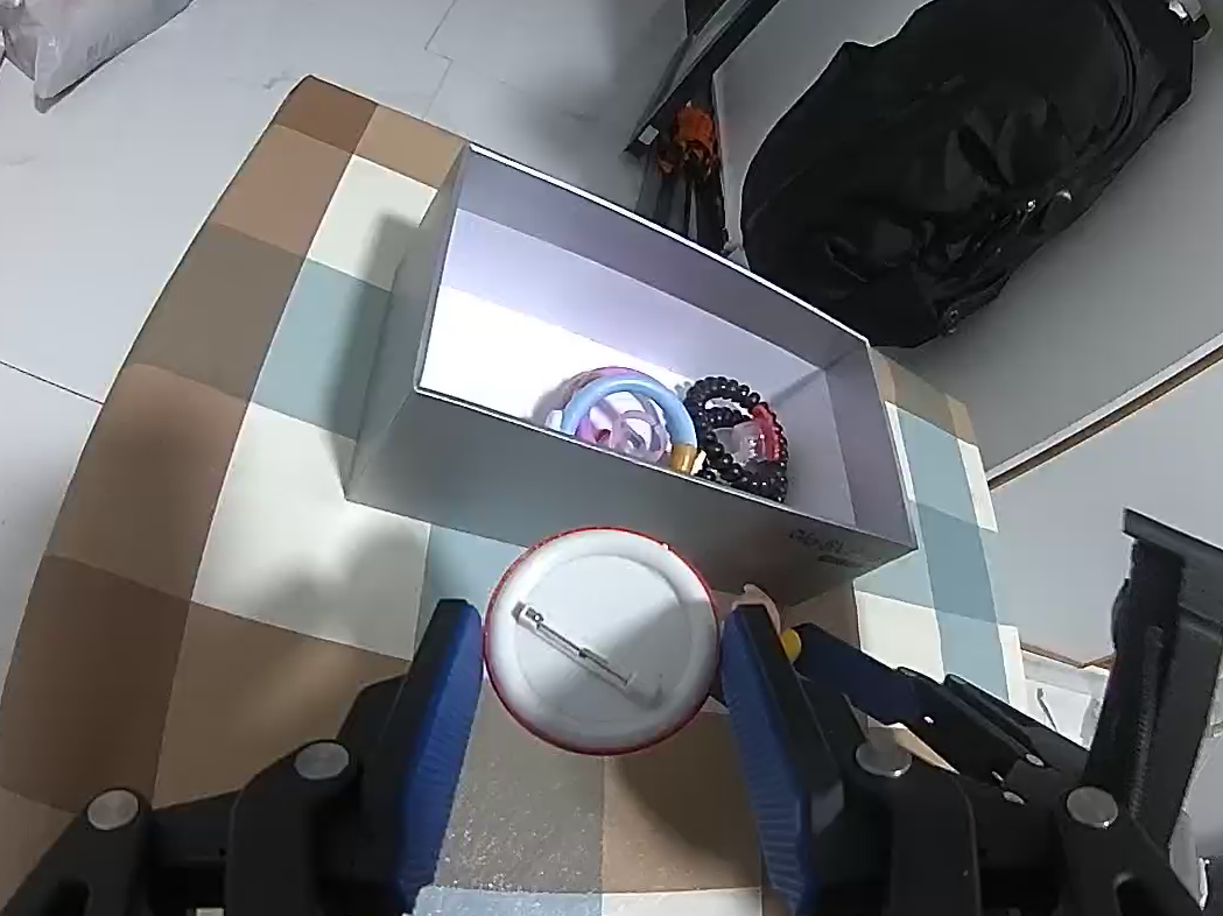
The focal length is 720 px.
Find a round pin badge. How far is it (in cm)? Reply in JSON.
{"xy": [602, 625], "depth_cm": 12.4}
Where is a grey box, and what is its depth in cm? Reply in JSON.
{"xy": [525, 283], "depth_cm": 25.7}
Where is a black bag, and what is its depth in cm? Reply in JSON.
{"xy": [939, 152], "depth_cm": 46.7}
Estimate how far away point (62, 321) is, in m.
0.552
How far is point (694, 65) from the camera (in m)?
0.983
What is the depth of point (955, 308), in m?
0.532
